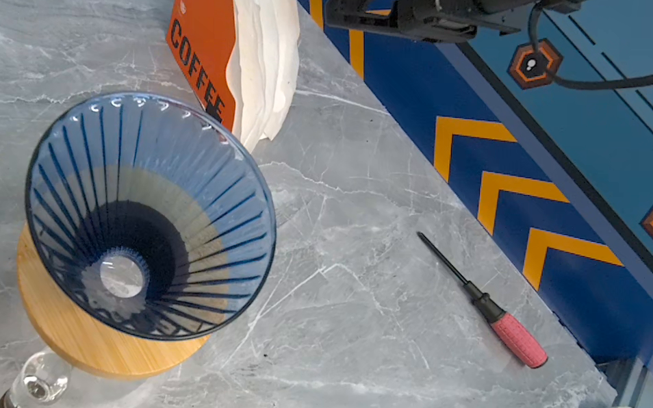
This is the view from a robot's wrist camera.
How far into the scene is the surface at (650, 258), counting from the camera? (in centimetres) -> ~59 centimetres
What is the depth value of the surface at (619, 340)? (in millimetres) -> ~635 millimetres
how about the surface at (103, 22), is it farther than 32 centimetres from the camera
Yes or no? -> Yes
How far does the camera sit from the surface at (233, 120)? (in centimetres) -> ~40 centimetres
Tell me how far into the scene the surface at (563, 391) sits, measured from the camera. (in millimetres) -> ~530 millimetres
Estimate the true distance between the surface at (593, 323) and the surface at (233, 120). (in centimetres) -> ~50 centimetres
